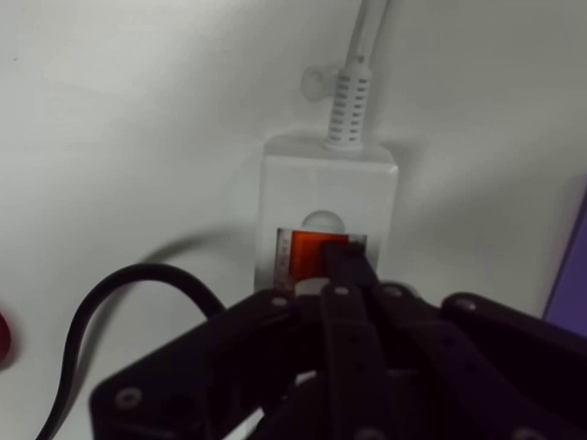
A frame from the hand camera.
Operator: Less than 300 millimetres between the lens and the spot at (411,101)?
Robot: yes
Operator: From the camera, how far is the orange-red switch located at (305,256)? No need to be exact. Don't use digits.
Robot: one hundred sixty-six millimetres
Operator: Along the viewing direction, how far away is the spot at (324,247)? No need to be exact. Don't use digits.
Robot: one hundred sixty-three millimetres
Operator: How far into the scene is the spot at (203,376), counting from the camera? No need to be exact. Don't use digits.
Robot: ninety-one millimetres
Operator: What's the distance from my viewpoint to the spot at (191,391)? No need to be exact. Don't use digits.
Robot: eighty-eight millimetres
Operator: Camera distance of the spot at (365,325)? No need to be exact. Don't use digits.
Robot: one hundred five millimetres
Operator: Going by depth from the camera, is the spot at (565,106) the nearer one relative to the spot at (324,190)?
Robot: no
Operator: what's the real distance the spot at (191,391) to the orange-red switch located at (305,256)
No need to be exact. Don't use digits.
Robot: eighty-four millimetres
